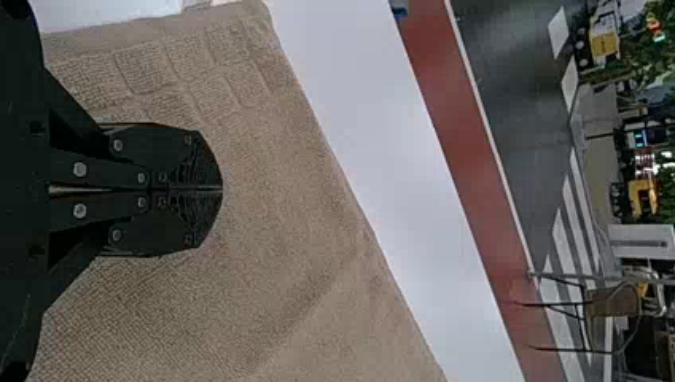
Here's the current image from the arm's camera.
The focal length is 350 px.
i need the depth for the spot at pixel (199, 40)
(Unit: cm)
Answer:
about 21.7 cm
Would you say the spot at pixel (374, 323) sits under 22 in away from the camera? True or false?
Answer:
true
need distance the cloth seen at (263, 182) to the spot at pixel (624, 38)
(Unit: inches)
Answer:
about 372.7 in
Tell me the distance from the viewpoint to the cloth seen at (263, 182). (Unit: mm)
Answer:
about 242 mm
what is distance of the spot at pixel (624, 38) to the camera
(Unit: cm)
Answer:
about 696.6 cm
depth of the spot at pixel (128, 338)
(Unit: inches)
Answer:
about 6.9 in
